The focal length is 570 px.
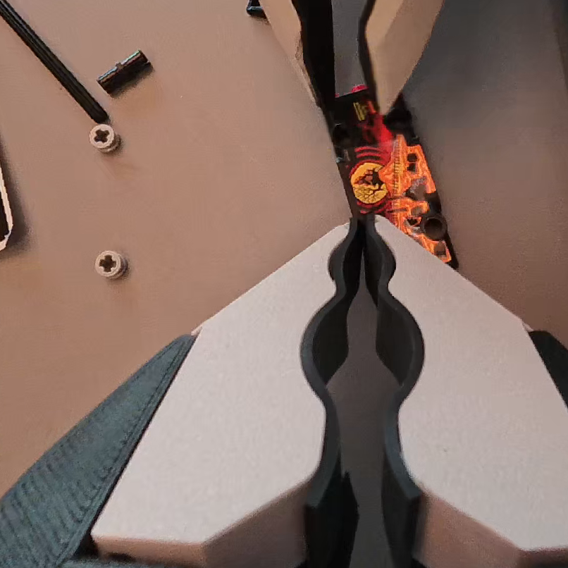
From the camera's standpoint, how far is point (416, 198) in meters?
0.15

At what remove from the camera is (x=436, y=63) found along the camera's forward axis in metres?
0.16

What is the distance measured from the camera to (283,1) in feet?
0.43

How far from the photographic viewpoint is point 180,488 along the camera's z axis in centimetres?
7.2

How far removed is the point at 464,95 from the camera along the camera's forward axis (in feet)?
0.53

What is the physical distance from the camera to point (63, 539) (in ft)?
0.23

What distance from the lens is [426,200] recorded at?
151mm

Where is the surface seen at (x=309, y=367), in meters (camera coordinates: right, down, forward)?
(0.005, 0.013, 0.089)

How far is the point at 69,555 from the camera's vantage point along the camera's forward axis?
6.7cm

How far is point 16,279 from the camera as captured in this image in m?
0.18
